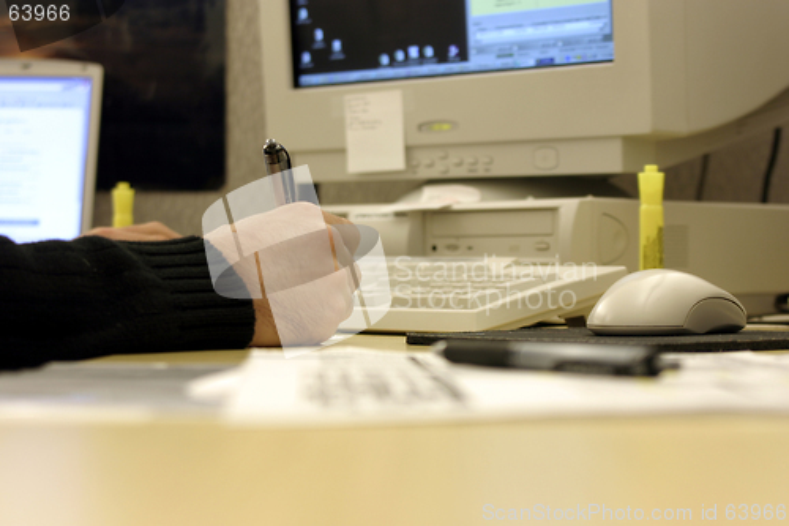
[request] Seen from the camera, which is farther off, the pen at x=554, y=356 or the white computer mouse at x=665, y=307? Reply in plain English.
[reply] Seen from the camera, of the pen at x=554, y=356 and the white computer mouse at x=665, y=307 the further one is the white computer mouse.
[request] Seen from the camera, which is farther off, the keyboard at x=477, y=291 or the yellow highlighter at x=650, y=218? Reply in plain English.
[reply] Seen from the camera, of the keyboard at x=477, y=291 and the yellow highlighter at x=650, y=218 the further one is the yellow highlighter.
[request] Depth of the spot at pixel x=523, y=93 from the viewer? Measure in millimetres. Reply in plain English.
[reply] Measured from the camera, the spot at pixel x=523, y=93 is 1225 millimetres away.
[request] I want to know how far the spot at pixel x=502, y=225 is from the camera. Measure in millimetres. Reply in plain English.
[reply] Relative to the camera, the spot at pixel x=502, y=225 sits at a depth of 1117 millimetres.
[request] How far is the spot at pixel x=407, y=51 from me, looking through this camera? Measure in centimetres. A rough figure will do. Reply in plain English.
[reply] The spot at pixel x=407, y=51 appears at a camera distance of 130 centimetres.
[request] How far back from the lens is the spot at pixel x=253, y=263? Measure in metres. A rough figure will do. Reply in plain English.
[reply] Seen from the camera, the spot at pixel x=253, y=263 lies at a depth of 0.74 metres.
